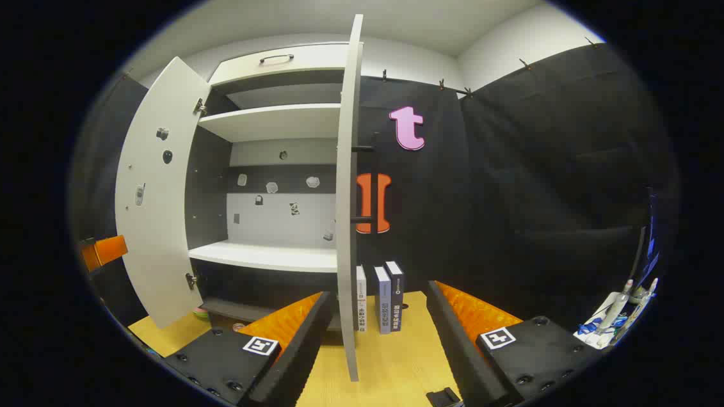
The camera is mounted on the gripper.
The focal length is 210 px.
### Camera distance of the shelves at x=269, y=256? In metres, please.
0.546

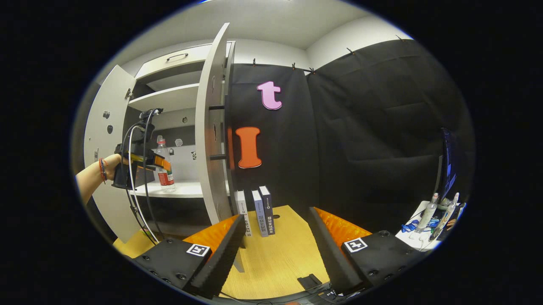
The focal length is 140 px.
### Camera distance of the bottle at x=161, y=149? In metres, please.
0.426

